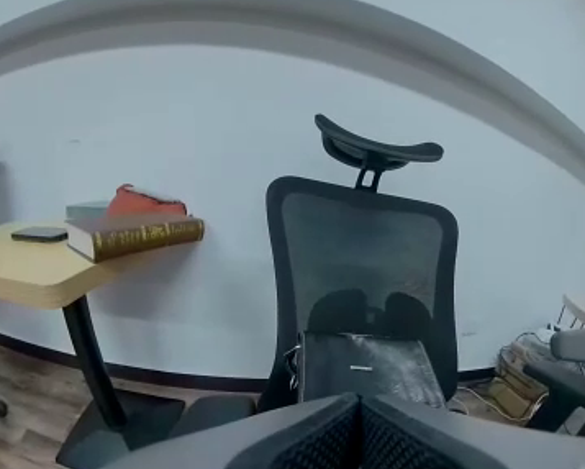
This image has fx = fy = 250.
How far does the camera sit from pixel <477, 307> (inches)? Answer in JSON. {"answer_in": 35.0}
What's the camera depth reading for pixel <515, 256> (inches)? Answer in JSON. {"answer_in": 33.6}
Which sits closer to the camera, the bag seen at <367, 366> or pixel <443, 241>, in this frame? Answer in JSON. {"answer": "bag seen at <367, 366>"}
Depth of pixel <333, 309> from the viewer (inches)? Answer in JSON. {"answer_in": 19.3}
